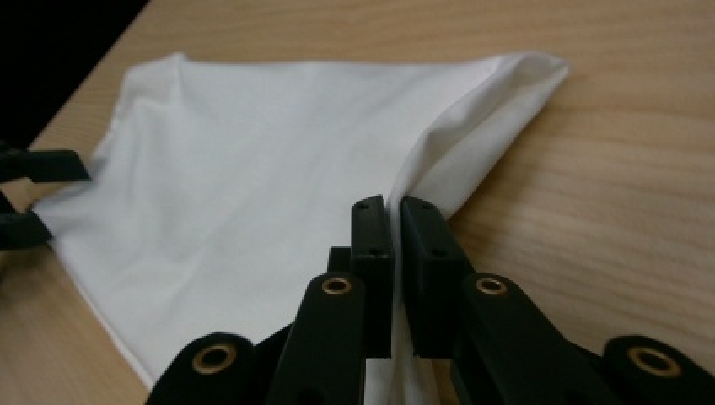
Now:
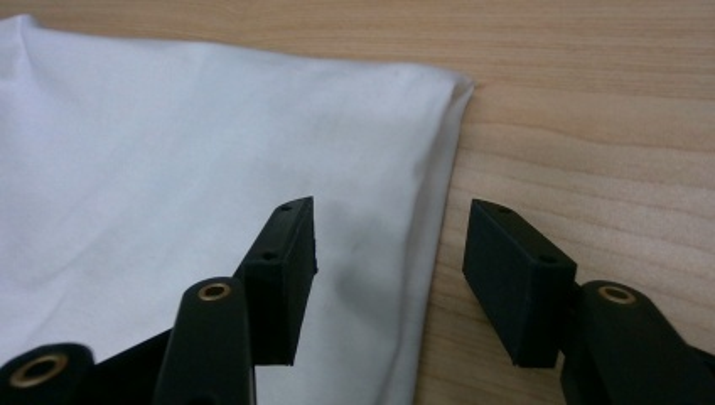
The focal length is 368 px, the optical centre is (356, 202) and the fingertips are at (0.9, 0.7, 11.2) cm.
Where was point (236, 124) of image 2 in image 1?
[338, 126]
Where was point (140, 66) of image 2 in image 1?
[264, 85]
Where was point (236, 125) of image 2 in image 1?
[338, 127]
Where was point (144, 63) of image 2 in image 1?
[267, 82]
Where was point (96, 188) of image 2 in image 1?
[225, 183]
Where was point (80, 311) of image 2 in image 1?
[211, 278]
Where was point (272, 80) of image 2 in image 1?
[371, 86]
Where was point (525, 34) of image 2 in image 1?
[635, 22]
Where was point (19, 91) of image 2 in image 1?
[171, 112]
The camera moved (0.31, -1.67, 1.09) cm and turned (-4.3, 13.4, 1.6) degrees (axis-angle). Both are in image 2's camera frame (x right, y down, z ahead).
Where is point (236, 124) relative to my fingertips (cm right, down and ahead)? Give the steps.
In image 1: (338, 126)
Lens distortion: small
With the camera's turn undone = (338, 126) rotated by (4.3, -13.4, -1.6) degrees = (245, 95)
Parallax in y = 95 - 124 = -29 px
Pixels from centre = 95 - 202 = -107 px
Depth = (focal length × move down - pixels from centre × move ahead) / parallax = (368 × (-1.67) - (-107) × 1.09) / (-29) = (-614.56 - (-116.63)) / (-29) = -497.93 / (-29) = 17.2 cm
Right of the camera = (x - centre x) × depth / focal length = (236 - 356) × 17.2 / 368 = -5.6 cm
Down from the camera = (y - centre y) × depth / focal length = (124 - 202) × 17.2 / 368 = -3.6 cm
From the fingertips = (right, down, depth) - fingertips = (-5.6, -3.6, 17.2) - (0.9, 0.7, 11.2) = (-6.5, -4.3, 6.0) cm
Between the fingers? no
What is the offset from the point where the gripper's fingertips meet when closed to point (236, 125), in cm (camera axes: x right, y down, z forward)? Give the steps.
In image 1: (338, 127)
Lens distortion: small
With the camera's turn undone = (338, 127) rotated by (4.3, -13.4, -1.6) degrees = (245, 96)
Parallax in y = 96 - 125 = -29 px
Pixels from centre = 96 - 202 = -106 px
Depth = (focal length × move down - pixels from centre × move ahead) / parallax = (368 × (-1.67) - (-106) × 1.09) / (-29) = (-614.56 - (-115.54)) / (-29) = -499.02 / (-29) = 17.2 cm
Right of the camera = (x - centre x) × depth / focal length = (236 - 356) × 17.2 / 368 = -5.6 cm
Down from the camera = (y - centre y) × depth / focal length = (125 - 202) × 17.2 / 368 = -3.6 cm
From the fingertips = (right, down, depth) - fingertips = (-5.6, -3.6, 17.2) - (0.9, 0.7, 11.2) = (-6.5, -4.3, 6.0) cm
Between the fingers? no
